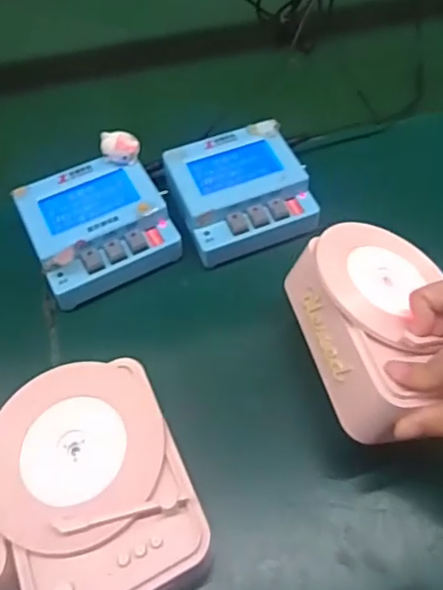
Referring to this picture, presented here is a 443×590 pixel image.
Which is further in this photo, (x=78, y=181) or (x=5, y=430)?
(x=78, y=181)

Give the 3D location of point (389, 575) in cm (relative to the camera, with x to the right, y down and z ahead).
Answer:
(9.6, 15.4, 36.2)

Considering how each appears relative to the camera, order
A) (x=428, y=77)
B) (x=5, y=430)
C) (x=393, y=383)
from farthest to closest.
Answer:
(x=428, y=77) → (x=5, y=430) → (x=393, y=383)

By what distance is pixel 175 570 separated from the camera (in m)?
0.332

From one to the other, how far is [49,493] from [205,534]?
0.087 m

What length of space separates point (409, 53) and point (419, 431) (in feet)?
1.430

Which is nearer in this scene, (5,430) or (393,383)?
(393,383)

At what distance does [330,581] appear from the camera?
0.360 m

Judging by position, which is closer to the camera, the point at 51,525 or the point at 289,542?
the point at 51,525

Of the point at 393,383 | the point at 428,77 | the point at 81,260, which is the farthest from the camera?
the point at 428,77

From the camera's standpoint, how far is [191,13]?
0.882 meters

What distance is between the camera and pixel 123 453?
14.03 inches

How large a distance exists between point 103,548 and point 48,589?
0.101ft

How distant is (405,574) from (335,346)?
131 mm

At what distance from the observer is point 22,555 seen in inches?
13.22

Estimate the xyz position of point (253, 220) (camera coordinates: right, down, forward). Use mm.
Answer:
(25, -61, 453)

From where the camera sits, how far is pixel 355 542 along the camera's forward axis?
371mm

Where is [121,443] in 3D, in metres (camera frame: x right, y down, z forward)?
(-0.057, 0.081, 0.359)

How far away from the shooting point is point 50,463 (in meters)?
0.352

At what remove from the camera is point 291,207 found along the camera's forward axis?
18.28 inches

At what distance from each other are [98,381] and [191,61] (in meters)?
0.435

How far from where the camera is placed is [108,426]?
363 millimetres

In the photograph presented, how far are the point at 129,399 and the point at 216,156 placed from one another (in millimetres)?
211
